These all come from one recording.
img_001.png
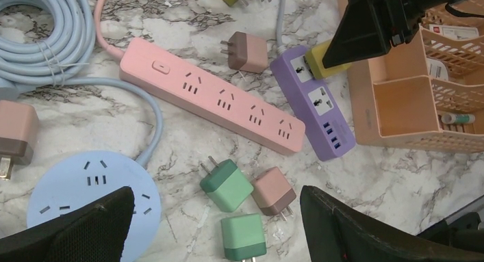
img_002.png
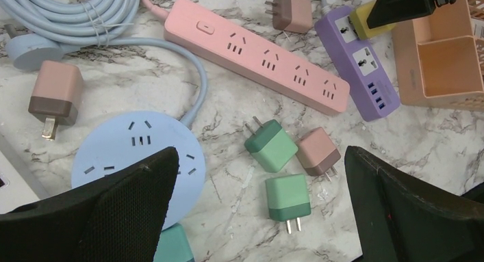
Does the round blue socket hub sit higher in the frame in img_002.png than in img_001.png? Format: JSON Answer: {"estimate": "yes"}
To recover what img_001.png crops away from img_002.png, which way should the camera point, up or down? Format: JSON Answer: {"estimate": "down"}
